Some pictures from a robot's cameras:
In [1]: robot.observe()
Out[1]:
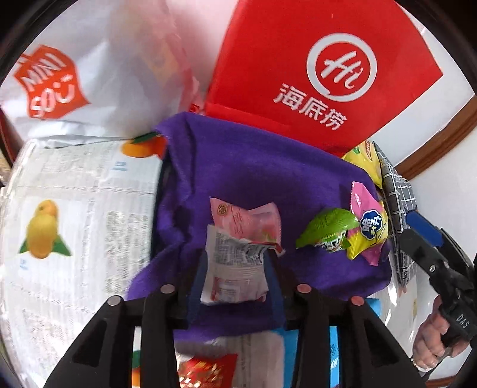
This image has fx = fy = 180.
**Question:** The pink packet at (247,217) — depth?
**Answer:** The pink packet at (247,217) sits about 15.7 cm away.

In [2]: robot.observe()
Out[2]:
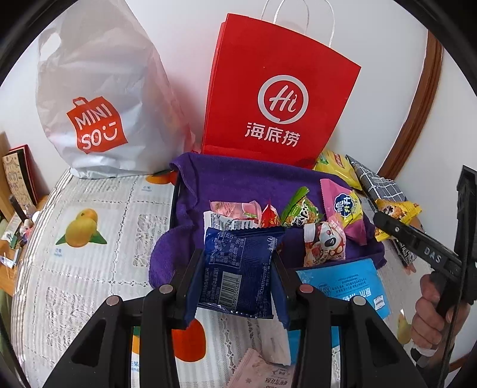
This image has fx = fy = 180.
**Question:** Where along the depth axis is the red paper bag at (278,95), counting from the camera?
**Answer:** Looks like 23.7 cm.

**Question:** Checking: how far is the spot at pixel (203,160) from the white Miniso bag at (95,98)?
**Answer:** Roughly 19.8 cm in a straight line.

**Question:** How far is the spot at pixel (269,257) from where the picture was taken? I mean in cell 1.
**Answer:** 10.7 cm.

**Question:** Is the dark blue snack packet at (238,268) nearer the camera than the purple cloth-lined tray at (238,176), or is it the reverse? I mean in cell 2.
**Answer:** The dark blue snack packet sits closer.

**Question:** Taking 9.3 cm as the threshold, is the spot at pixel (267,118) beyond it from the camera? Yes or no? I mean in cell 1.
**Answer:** Yes.

